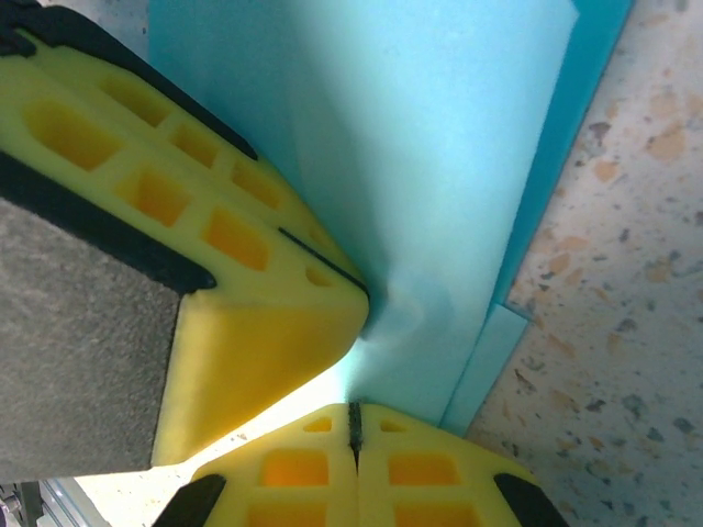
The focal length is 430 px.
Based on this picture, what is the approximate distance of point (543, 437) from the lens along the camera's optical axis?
0.07 m

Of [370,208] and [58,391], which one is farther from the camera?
[370,208]

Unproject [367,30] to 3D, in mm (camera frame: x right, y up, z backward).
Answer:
(2, 39, -69)

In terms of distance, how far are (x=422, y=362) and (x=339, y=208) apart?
0.03m

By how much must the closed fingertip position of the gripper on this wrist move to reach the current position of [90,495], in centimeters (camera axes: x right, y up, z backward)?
(-14.1, -8.7, -13.4)

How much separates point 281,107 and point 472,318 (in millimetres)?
54

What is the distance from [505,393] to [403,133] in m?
0.05

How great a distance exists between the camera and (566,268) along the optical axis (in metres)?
0.06

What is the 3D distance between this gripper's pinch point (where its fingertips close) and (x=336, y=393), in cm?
0.9

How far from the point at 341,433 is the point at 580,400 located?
4.0 centimetres

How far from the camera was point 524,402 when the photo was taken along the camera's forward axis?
0.233 feet

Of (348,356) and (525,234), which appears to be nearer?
(525,234)

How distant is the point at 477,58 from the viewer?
0.199 ft

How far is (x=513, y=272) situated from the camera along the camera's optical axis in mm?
66

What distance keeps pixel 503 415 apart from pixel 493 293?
2.2 centimetres

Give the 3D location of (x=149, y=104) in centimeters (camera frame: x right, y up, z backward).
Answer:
(-3.5, 2.8, -7.4)

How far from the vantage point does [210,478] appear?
63 millimetres

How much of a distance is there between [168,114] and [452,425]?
0.248 feet

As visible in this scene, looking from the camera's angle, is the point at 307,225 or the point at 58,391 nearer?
the point at 58,391

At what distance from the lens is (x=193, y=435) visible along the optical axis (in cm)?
6.1

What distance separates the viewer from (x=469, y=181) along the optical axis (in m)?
0.07

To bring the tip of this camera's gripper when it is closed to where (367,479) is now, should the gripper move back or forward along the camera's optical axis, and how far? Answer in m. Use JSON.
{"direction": "back", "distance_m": 0.031}

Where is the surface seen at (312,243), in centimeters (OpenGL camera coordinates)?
(-0.7, 0.4, -7.7)

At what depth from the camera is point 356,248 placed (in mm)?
82

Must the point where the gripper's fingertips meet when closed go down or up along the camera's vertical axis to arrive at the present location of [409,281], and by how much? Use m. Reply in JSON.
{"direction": "up", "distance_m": 0.032}
